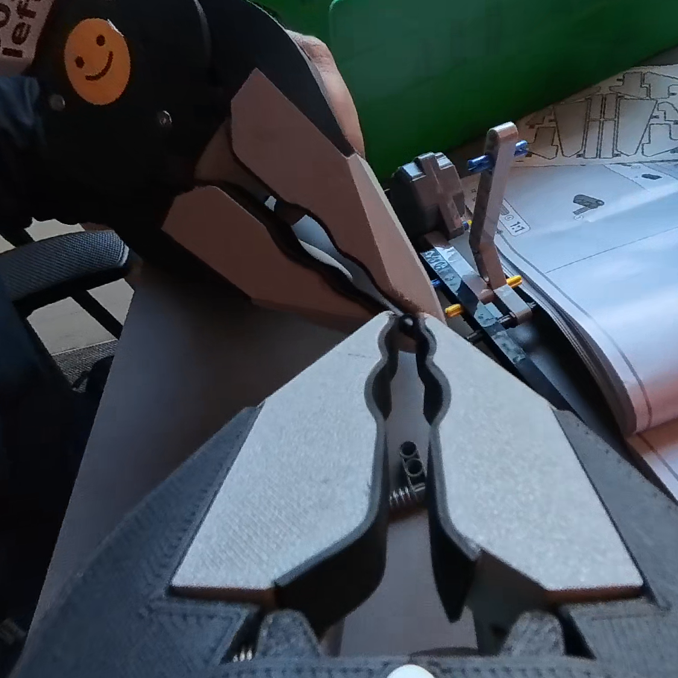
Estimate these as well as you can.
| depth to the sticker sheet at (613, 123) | 11.2 in |
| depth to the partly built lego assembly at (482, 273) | 8.2 in |
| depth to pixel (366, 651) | 5.9 in |
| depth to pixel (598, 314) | 6.7 in |
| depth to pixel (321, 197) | 6.3 in |
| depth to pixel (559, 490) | 2.9 in |
